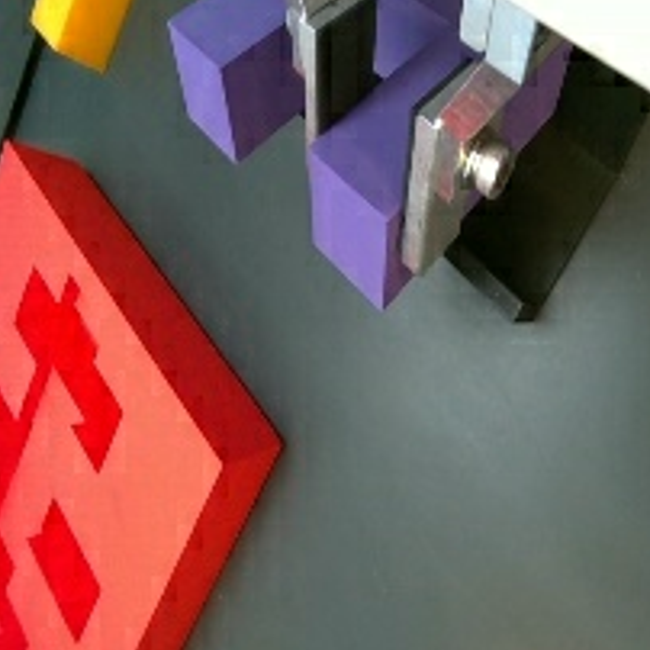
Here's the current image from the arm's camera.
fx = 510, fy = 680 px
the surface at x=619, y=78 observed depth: 0.176 meters.
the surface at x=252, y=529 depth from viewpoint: 0.297 meters.
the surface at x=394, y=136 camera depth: 0.155 meters.
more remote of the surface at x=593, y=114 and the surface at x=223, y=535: The surface at x=223, y=535.
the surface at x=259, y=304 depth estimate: 0.295 meters.
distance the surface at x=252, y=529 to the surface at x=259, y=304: 0.098 meters.
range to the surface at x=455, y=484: 0.237 meters.
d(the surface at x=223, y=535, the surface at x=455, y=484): 0.129 meters.
